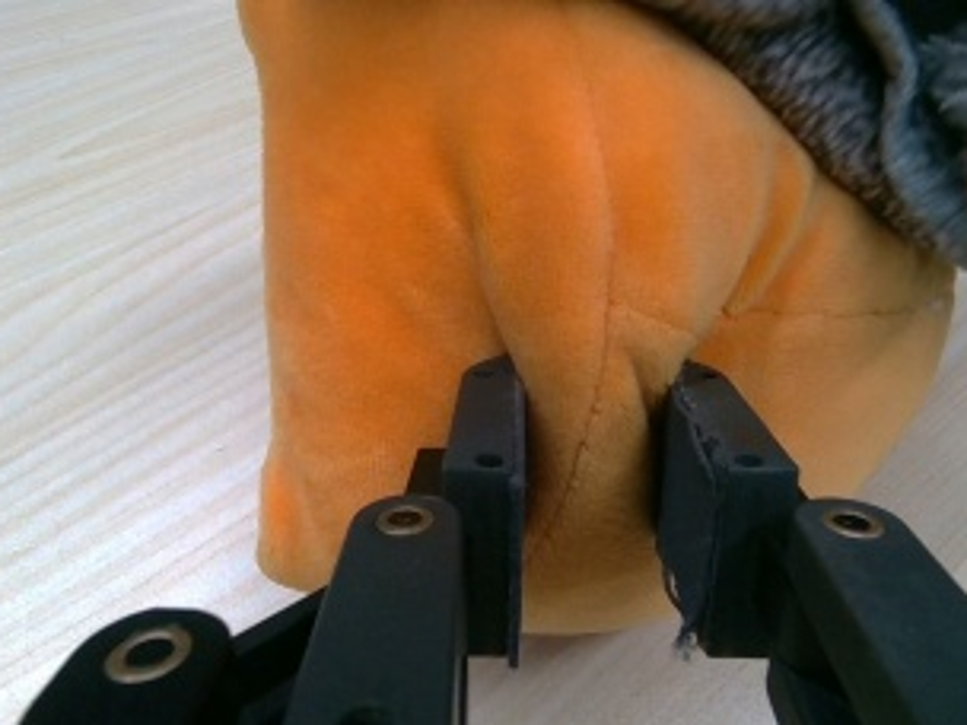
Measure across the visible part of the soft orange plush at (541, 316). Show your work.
Real size ~ 12.2 cm
Edge pixels: (268, 316), (946, 316)
Apparent size = 946 - 268 = 678 px
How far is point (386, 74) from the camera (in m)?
0.103
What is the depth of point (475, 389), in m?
0.092
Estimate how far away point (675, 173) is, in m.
0.096
